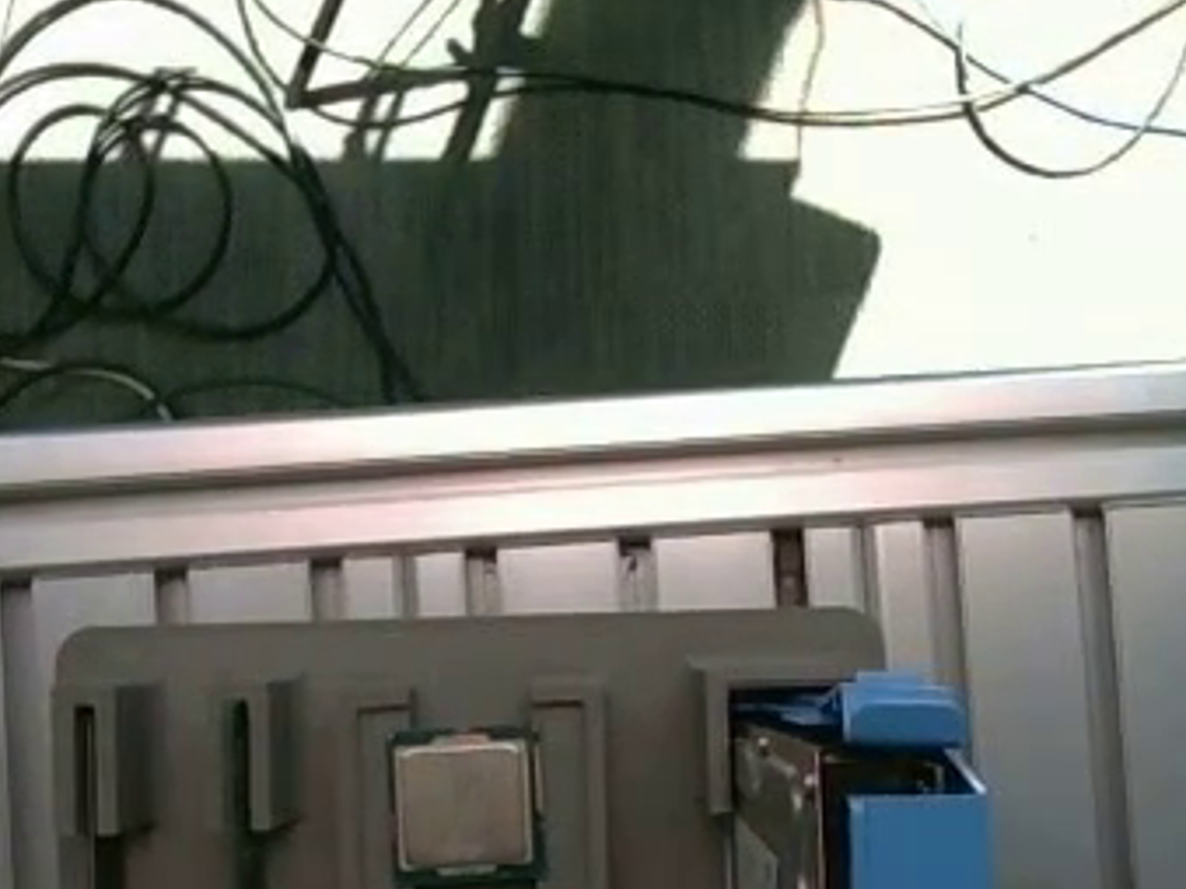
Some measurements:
Operator: If the image's left-right axis were kept as is, which side of the blue plastic rail at x=921, y=859 would the processor chip at x=467, y=806 be on: right or left?
Robot: left
Operator: To find the blue plastic rail at x=921, y=859 in the image after spotting the processor chip at x=467, y=806, should I look left or right?
Robot: right
Operator: If a torch held at the camera lights two identical objects, which ends up lit more strongly, the processor chip at x=467, y=806 or the blue plastic rail at x=921, y=859?
Robot: the blue plastic rail
Operator: Could the gripper sweep through the whole left half of the photo and hit the part of the grey holder tray at x=208, y=799?
Robot: yes
